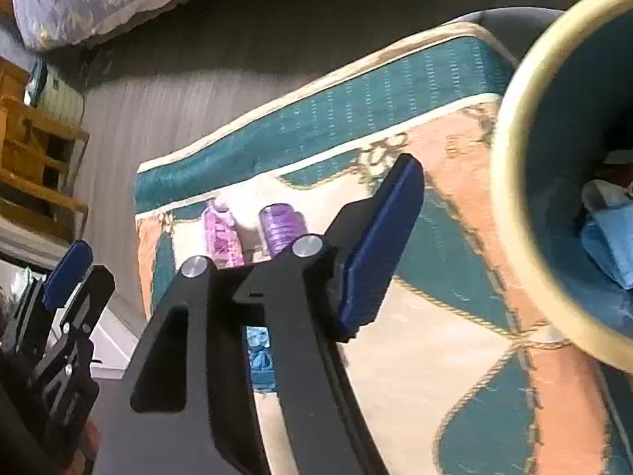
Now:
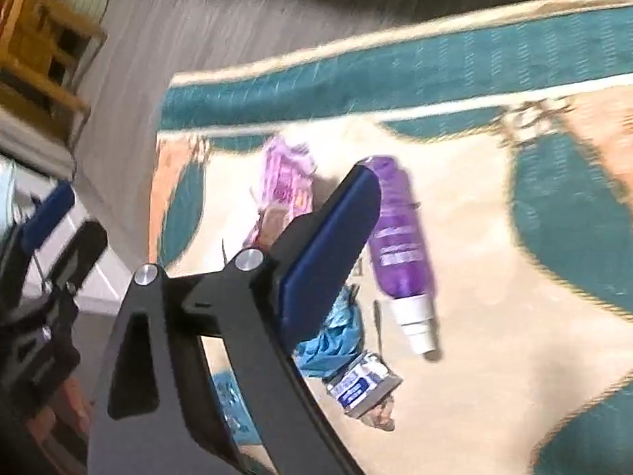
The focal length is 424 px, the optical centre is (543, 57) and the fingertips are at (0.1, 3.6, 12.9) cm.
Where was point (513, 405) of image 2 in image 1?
[407, 403]
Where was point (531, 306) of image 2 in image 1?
[401, 315]
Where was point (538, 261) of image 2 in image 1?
[398, 277]
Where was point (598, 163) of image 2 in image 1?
[431, 187]
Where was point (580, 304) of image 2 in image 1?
[438, 311]
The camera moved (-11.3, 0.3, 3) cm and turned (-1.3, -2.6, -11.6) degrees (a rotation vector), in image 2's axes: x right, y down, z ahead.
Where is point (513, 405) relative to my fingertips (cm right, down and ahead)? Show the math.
In image 1: (407, 403)
Lens distortion: too large to triangulate
Depth by eye ≈ 18.9 cm
Right of the camera ≈ -1.8 cm
Down from the camera ≈ 20.8 cm
From the fingertips = (right, down, depth) - fingertips = (-1.8, 20.8, 18.9) - (0.1, 3.6, 12.9) = (-1.9, 17.2, 6.0) cm
Between the fingers? no
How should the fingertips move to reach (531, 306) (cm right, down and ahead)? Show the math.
In image 1: (401, 315)
Lens distortion: too large to triangulate
Depth by eye ≈ 21.8 cm
Right of the camera ≈ -0.7 cm
Down from the camera ≈ 14.6 cm
From the fingertips = (right, down, depth) - fingertips = (-0.7, 14.6, 21.8) - (0.1, 3.6, 12.9) = (-0.8, 11.0, 8.9) cm
Between the fingers? no
